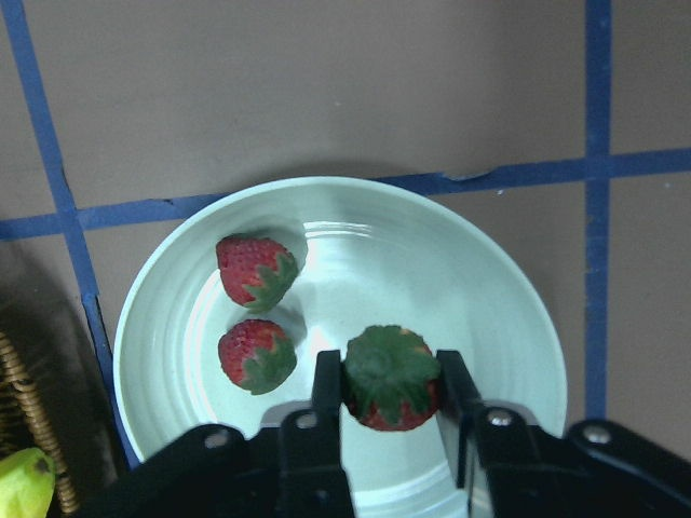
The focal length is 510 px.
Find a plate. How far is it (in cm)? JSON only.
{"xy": [384, 256], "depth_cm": 22.0}
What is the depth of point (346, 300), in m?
0.230
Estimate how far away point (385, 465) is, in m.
0.250
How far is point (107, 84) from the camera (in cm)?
21.7
